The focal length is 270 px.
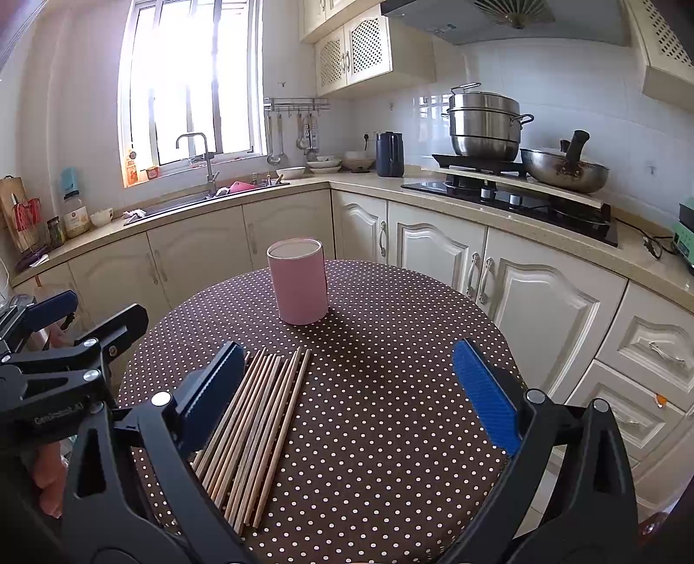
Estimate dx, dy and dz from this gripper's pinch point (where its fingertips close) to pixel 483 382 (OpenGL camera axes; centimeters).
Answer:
(4.8, -0.6, 4.8)

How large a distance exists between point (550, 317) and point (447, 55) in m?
1.336

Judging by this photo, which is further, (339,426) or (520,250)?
(520,250)

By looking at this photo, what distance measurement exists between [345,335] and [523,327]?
0.544 meters

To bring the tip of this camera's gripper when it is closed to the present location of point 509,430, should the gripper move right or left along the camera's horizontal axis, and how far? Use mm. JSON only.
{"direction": "right", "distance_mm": 49}

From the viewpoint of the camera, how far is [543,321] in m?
0.552

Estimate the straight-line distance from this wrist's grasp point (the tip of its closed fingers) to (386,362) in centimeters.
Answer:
21.6

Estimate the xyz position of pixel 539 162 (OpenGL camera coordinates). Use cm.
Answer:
(55.9, 30.8, -59.7)

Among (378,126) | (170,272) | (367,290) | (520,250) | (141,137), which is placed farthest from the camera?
(378,126)

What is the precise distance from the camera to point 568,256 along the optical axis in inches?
18.23

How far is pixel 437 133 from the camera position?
131.5cm

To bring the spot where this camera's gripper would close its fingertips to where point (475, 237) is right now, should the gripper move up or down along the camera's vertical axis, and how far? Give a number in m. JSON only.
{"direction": "up", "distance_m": 0.117}

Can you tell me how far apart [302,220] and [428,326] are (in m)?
0.979

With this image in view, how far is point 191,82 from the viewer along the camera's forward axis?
1.186 m

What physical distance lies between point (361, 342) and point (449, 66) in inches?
56.76

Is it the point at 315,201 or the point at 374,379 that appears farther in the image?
the point at 315,201

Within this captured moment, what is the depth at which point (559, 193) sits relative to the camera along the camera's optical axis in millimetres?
541

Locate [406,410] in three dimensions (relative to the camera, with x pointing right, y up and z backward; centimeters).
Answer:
(6.1, -15.3, -25.2)

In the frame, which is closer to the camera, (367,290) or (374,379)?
(374,379)

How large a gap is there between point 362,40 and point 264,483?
1689 mm

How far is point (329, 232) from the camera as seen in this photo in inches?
53.05

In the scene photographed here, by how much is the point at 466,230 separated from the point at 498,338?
1.460ft

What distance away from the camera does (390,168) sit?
4.166 feet

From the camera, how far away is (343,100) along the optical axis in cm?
168.8

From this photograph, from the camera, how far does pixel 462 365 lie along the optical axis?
0.330ft

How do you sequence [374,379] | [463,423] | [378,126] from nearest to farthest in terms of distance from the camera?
[463,423], [374,379], [378,126]

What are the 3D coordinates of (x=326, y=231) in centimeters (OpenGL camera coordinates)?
(-11.1, 17.8, -133.8)
